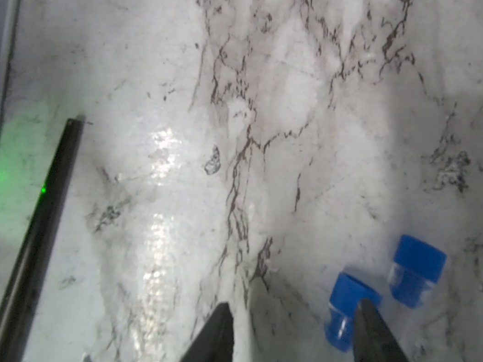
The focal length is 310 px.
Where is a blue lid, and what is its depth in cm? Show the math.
Pixel: (418, 255)
Edge pixels: (398, 247), (442, 269)
Size in the image = sqrt((442 - 398)^2 + (269 - 247)^2) = 49 px
Real size ≈ 1.7 cm
Distance = focal length * real size / size in the image = 310 * 1.7 / 49 = 10.8 cm
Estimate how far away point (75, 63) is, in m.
0.126
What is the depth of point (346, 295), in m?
0.110
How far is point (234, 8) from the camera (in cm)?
13.0
